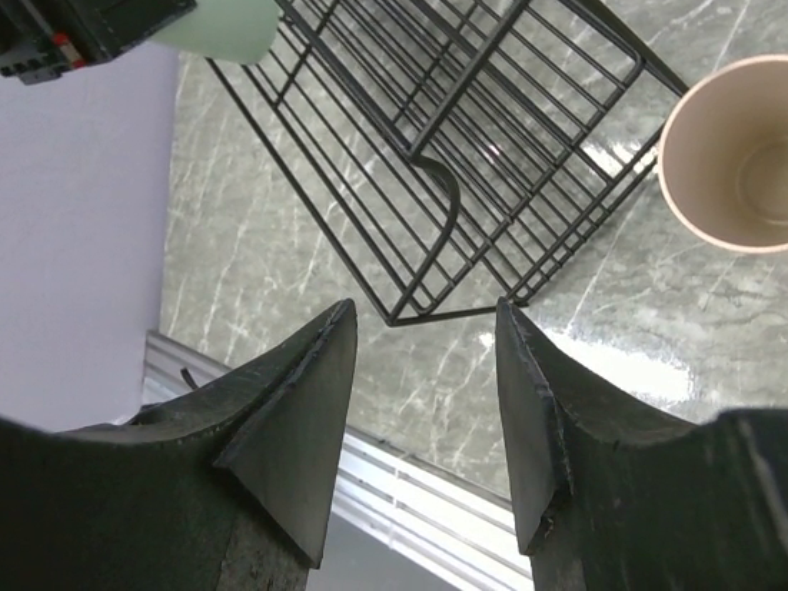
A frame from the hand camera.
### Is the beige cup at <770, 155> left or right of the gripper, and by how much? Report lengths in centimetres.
right 21.2

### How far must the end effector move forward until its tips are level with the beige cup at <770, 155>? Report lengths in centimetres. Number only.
19.1

